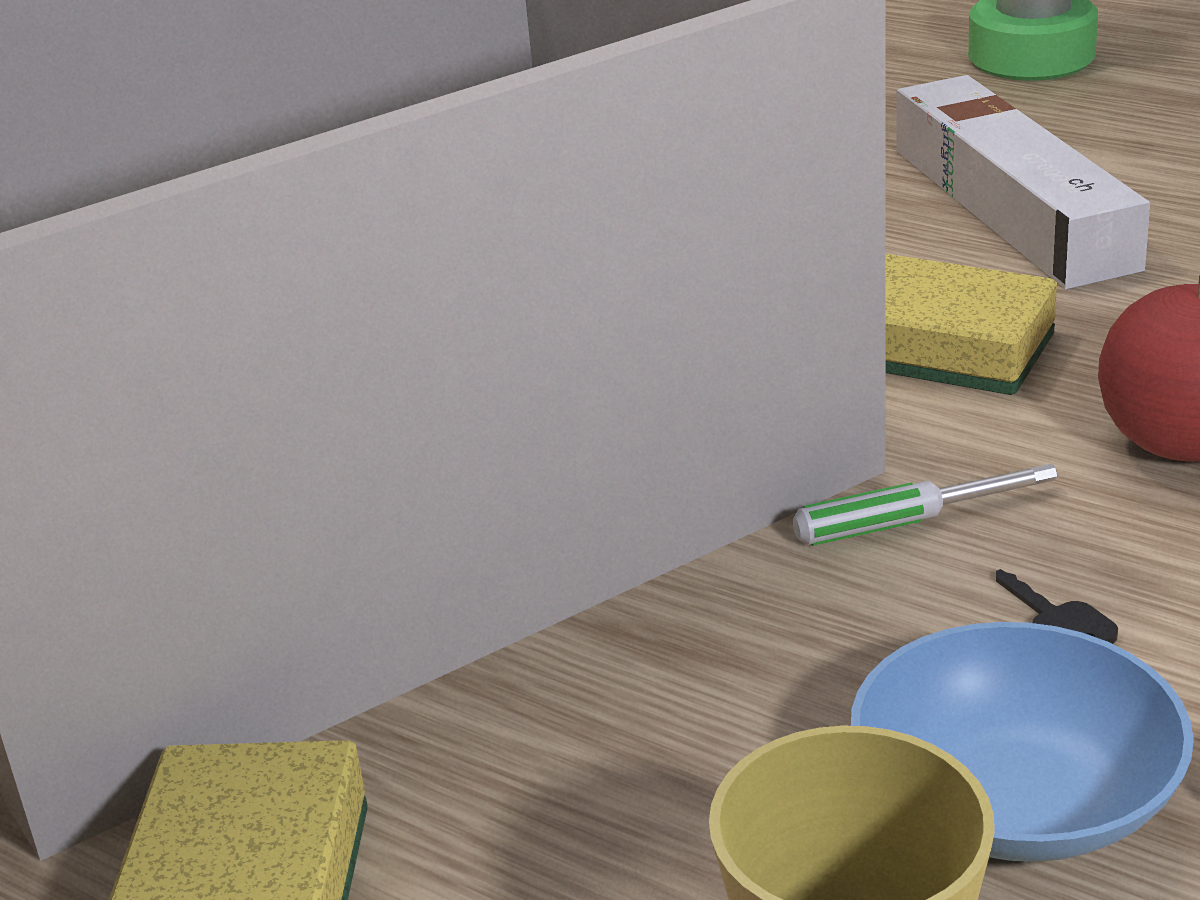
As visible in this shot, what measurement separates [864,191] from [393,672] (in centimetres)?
26.0

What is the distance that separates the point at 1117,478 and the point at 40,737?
0.446 m

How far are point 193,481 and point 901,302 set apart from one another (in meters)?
0.387

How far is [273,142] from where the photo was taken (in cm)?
88.1

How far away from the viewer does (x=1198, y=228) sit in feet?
3.283

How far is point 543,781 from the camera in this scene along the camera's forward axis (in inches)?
26.72

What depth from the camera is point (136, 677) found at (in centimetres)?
65.6

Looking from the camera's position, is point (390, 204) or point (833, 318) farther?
point (833, 318)

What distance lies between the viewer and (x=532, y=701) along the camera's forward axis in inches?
28.22

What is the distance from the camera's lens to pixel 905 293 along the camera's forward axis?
90.4cm

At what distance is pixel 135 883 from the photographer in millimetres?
607

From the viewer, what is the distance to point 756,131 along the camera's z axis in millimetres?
710

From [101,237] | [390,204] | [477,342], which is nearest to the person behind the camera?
[101,237]

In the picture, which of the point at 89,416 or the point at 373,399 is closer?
the point at 89,416

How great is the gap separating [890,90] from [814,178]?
0.481m

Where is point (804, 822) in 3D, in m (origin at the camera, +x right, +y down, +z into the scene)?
(0.062, 0.113, 0.585)

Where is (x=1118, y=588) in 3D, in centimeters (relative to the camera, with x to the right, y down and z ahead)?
(20.1, 5.4, 74.7)
